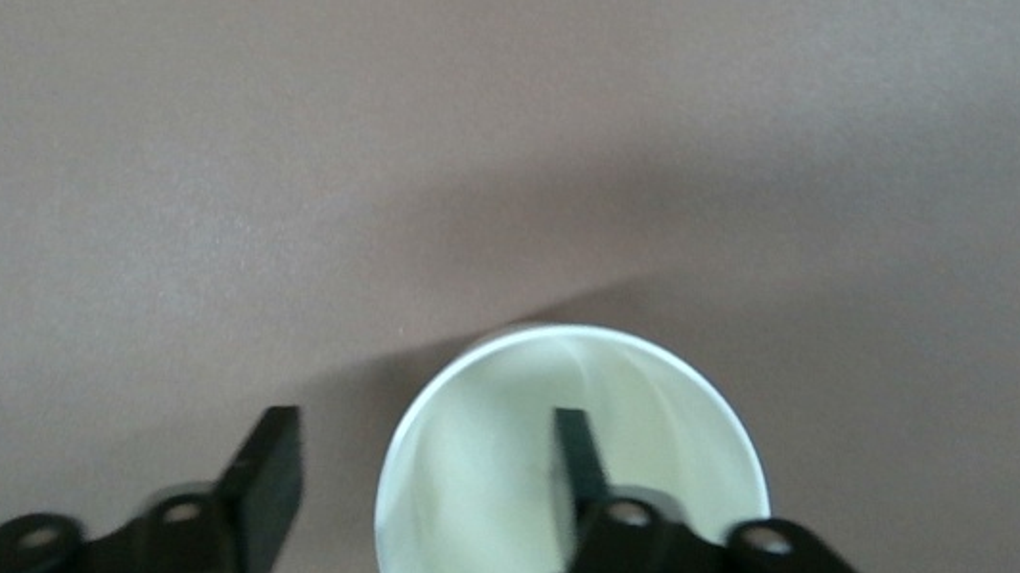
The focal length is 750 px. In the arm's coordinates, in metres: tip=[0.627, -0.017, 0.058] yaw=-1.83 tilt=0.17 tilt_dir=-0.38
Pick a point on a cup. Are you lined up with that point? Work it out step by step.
Cup: at (491, 491)
Going straight down, the gripper lands at: (428, 439)
Error right in the picture ≈ 0.017 m
Error up in the picture ≈ -0.019 m
Picture right, in the arm's axes = (cos(yaw), sin(yaw)) = (cos(-1.83), sin(-1.83)) = (-0.256, -0.967)
Picture up, in the arm's axes = (-sin(yaw), cos(yaw)) = (0.967, -0.256)
Move = error right × picture right + error up × picture up = 0.017 × (-0.256, -0.967) + (-0.019) × (0.967, -0.256) = (-0.023, -0.012) m
New position = tip + move = (0.627, -0.017) + (-0.023, -0.012) = (0.604, -0.029) m
Length of the move = √((-0.023)² + (-0.012)²) = 0.026 m
Lined up (within 0.02 m)? 0.026 ≥ 0.02, so no
